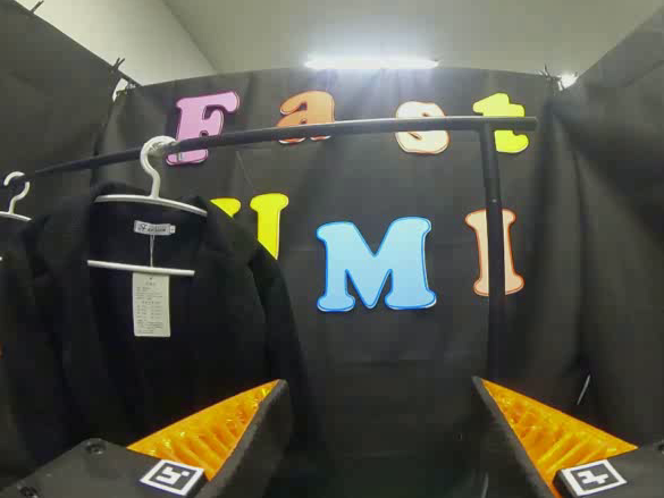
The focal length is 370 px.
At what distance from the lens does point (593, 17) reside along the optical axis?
5.384ft

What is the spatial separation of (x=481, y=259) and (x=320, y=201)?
0.528 m

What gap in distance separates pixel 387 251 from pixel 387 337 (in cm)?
28.6

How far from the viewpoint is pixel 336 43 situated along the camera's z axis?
248.6 centimetres

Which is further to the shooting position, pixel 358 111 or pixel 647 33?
pixel 358 111

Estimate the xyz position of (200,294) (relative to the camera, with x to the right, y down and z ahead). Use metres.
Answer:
(-0.168, 0.066, 0.440)

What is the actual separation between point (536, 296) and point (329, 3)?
2.478 m

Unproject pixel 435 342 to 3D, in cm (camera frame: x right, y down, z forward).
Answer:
(29.2, 31.0, 99.6)

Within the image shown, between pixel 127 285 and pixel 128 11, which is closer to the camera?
pixel 127 285

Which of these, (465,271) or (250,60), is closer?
(465,271)

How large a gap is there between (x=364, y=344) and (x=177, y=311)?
68.5 centimetres

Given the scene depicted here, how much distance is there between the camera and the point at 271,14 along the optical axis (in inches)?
84.82

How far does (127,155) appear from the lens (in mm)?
447

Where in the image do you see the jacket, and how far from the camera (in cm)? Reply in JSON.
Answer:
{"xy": [142, 326], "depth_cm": 42.1}

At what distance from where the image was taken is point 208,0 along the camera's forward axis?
1.964 metres

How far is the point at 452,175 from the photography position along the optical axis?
1073 millimetres

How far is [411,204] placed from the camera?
1.073 metres

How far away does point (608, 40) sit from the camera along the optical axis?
1.824 meters
